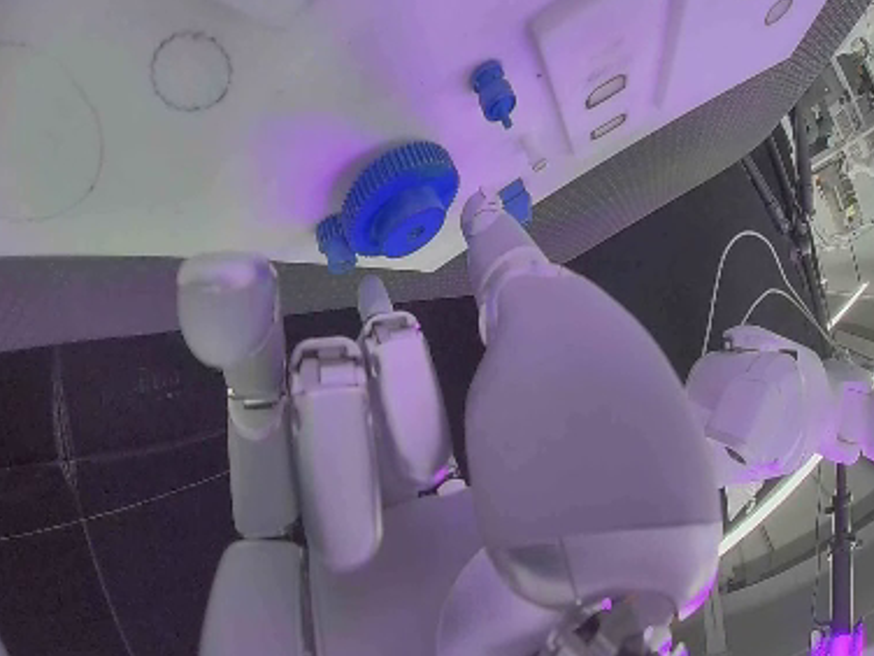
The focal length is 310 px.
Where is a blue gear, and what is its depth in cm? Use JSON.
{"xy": [405, 198], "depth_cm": 13.6}
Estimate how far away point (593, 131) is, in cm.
17.1
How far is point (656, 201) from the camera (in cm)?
48.3
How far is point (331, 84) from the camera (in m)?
0.09
